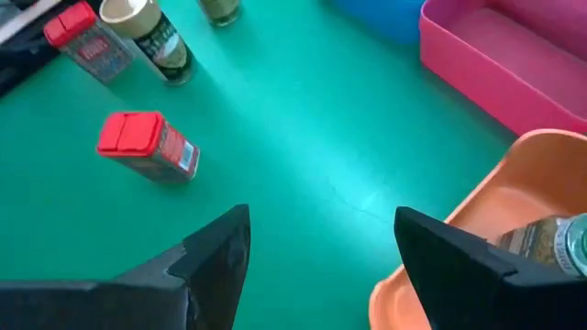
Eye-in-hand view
Prompt: Along the gripper's pointing direction, would the shallow orange plastic bin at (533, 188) lie beyond a 6 cm advance? Reply YES or NO.
Response: YES

Prompt: gripper has to go right for the shallow orange plastic bin? Reply YES or NO.
Response: YES

